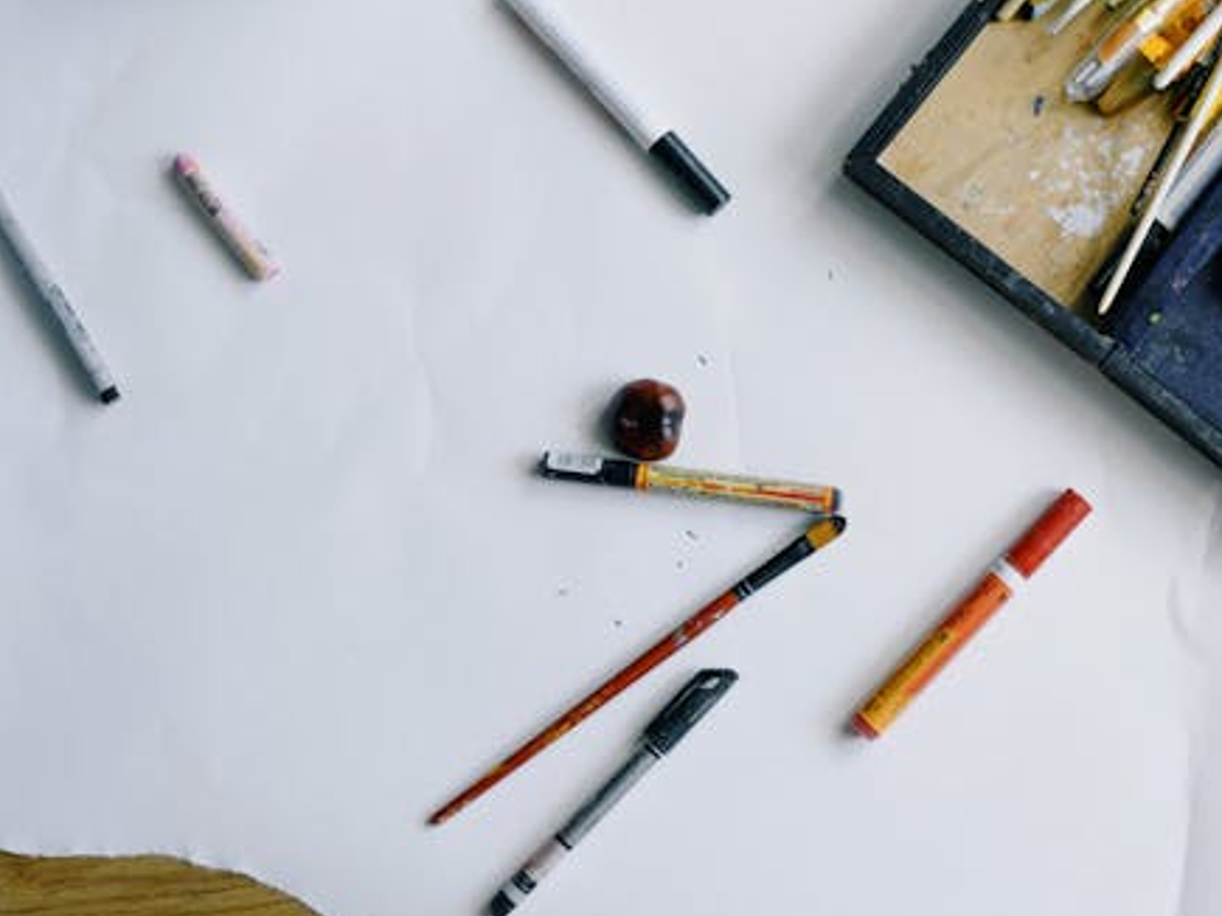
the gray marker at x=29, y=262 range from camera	94.0 centimetres
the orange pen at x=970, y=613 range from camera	92.6 centimetres
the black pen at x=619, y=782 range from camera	91.5 centimetres
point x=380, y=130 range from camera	95.5 centimetres
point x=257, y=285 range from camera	94.6 centimetres
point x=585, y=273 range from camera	94.8 centimetres
